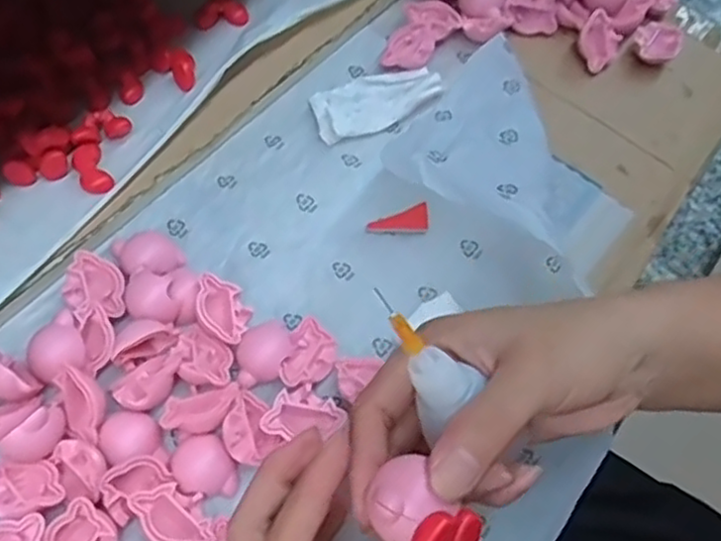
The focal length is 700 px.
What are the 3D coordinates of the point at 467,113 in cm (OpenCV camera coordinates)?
(5.7, -8.4, 38.1)

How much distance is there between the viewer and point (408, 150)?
35.5 cm

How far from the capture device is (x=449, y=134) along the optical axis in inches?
14.36

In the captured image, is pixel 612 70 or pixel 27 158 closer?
pixel 27 158

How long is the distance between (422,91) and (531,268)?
0.412 ft

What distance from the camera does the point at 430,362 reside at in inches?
9.24

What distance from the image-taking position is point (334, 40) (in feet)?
1.414

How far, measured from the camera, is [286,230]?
37.2 centimetres

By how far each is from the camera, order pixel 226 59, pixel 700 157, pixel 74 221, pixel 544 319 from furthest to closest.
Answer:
pixel 700 157, pixel 226 59, pixel 74 221, pixel 544 319

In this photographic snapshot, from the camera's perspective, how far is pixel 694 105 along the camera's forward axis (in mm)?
463

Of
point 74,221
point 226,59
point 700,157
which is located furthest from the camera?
point 700,157

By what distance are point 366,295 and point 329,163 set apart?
84 mm

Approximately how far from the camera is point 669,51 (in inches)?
18.36

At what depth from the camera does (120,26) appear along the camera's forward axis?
0.392m

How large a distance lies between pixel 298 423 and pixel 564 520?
0.412ft

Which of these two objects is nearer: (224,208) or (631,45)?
(224,208)

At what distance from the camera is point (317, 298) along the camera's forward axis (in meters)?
0.360

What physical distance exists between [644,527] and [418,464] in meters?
0.290

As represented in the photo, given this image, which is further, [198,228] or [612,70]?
[612,70]

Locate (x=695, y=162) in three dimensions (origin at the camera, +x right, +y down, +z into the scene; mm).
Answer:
(203, -65, 441)

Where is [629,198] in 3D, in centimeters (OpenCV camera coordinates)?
(15.5, -4.2, 41.9)

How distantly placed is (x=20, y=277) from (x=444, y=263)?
215 millimetres

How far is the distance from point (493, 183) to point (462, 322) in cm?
10.3
